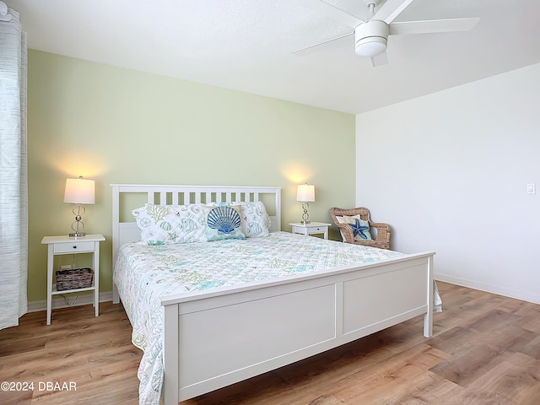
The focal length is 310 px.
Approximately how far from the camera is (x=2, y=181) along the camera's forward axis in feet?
6.86

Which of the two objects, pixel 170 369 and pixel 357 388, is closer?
pixel 170 369

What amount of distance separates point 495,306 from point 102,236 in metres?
3.84

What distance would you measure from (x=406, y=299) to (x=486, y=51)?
7.78 feet

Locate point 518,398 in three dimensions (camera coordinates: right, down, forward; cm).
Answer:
(132, 104, 162)

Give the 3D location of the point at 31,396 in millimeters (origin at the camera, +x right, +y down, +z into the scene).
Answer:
(-1255, 1020, 1609)

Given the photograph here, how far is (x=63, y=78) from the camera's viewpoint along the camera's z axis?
2.93 m

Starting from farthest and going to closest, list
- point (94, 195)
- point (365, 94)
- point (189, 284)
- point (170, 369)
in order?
point (365, 94) > point (94, 195) > point (189, 284) > point (170, 369)

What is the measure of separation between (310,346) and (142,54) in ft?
9.36

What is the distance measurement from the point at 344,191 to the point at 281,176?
127 cm

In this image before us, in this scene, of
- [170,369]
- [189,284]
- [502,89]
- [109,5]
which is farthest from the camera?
[502,89]

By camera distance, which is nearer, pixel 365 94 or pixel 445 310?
pixel 445 310

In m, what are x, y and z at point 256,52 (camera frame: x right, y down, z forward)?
(-0.12, -1.37, 2.80)

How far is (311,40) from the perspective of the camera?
8.40 feet

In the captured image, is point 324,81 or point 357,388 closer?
point 357,388

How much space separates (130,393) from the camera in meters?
1.63

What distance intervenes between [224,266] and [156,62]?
87.6 inches

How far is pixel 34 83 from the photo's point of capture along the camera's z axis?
2.80 metres

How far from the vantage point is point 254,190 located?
12.9 ft

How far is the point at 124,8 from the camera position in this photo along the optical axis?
2146mm

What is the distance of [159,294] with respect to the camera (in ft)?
4.93

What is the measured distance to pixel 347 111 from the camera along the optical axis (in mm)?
4844

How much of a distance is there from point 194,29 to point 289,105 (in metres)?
2.08
